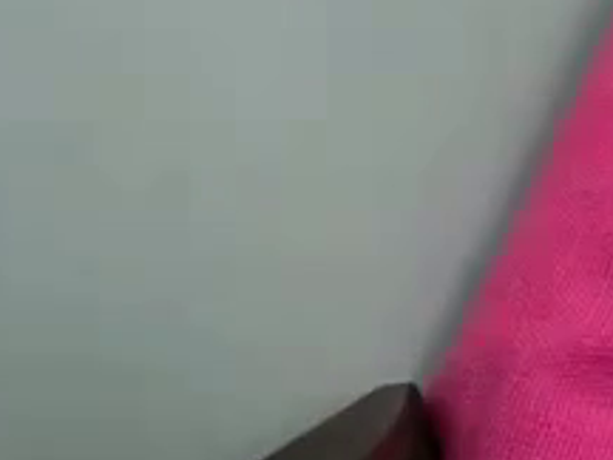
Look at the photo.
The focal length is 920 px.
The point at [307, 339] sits 12.1 centimeters from the camera.
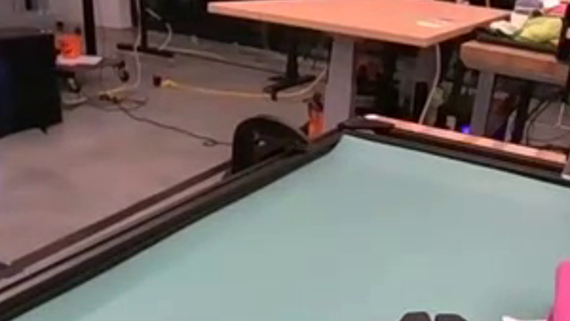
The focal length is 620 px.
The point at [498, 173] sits 73.7 centimeters from the camera.
